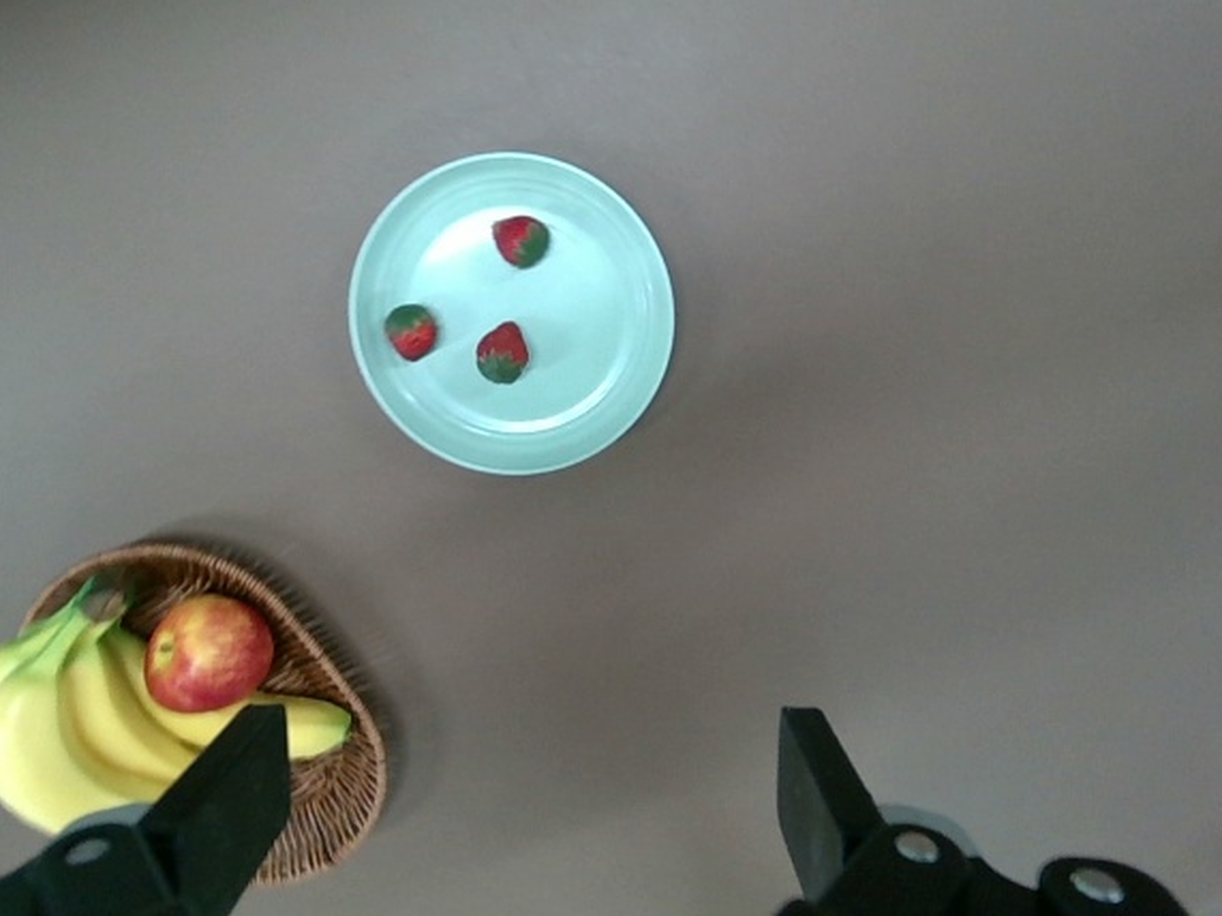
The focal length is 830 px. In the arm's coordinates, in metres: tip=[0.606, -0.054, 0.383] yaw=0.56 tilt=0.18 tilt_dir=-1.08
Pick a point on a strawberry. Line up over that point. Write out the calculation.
Strawberry: at (503, 354)
Where the gripper would land: (578, 350)
Error right in the picture: about -0.045 m
Error up in the picture: about 0.003 m
Picture right, in the arm's axes = (cos(yaw), sin(yaw)) = (cos(0.56), sin(0.56)) = (0.847, 0.531)
Picture up, in the arm's axes = (-sin(yaw), cos(yaw)) = (-0.531, 0.847)
Move = error right * picture right + error up * picture up = -0.045 * (0.847, 0.531) + 0.003 * (-0.531, 0.847) = (-0.040, -0.021) m
Goal = tip + move = (0.606, -0.054) + (-0.040, -0.021) = (0.566, -0.075) m
Length of the move = sqrt((-0.040)^2 + (-0.021)^2) = 0.045 m
Lined up already (within 0.02 m)? 0.045 >= 0.02, so no
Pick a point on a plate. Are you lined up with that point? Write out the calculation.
Plate: at (593, 315)
Where the gripper would land: (578, 350)
Error right in the picture: about 0.009 m
Error up in the picture: about 0.022 m
Picture right, in the arm's axes = (cos(yaw), sin(yaw)) = (cos(0.56), sin(0.56)) = (0.847, 0.531)
Picture up, in the arm's axes = (-sin(yaw), cos(yaw)) = (-0.531, 0.847)
Move = error right * picture right + error up * picture up = 0.009 * (0.847, 0.531) + 0.022 * (-0.531, 0.847) = (-0.004, 0.023) m
Goal = tip + move = (0.606, -0.054) + (-0.004, 0.023) = (0.602, -0.031) m
Length of the move = sqrt((-0.004)^2 + 0.023^2) = 0.023 m
Lined up (within 0.02 m)? 0.023 >= 0.02, so no
